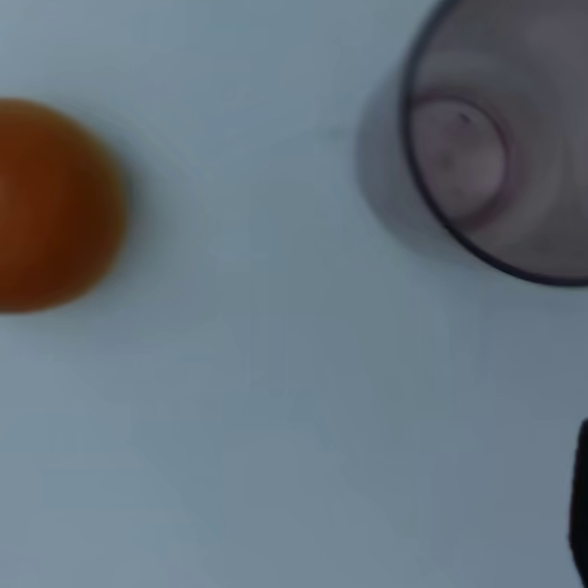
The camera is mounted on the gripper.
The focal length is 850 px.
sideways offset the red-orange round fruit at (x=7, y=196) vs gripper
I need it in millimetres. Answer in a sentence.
The sideways correction needed to align the end effector with the red-orange round fruit at (x=7, y=196) is 60 mm left.
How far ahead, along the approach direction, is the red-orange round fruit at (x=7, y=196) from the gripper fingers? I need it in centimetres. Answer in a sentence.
The approach-axis offset between the TCP and the red-orange round fruit at (x=7, y=196) is 11.3 cm.
